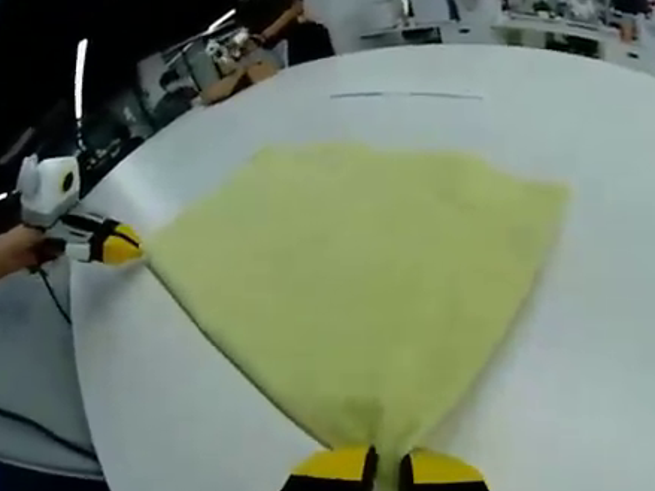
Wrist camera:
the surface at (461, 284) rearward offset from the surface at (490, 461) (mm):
58
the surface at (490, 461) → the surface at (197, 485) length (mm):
146
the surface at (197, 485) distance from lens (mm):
122
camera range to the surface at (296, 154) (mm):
373
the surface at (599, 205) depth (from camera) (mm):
158
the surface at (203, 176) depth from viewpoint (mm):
466
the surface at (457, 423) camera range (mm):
102
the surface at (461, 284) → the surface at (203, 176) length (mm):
435
